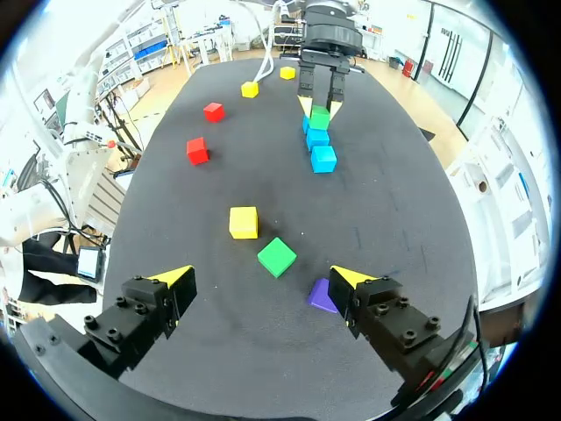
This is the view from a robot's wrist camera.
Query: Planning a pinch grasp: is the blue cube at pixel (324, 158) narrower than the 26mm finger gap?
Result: no
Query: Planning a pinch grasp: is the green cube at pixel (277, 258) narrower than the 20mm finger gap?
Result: no
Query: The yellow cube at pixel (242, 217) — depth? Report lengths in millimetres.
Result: The z-distance from the camera to the yellow cube at pixel (242, 217) is 210mm.
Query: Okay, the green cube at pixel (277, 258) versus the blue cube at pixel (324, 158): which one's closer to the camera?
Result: Measured from the camera, the closer of the green cube at pixel (277, 258) and the blue cube at pixel (324, 158) is the green cube.
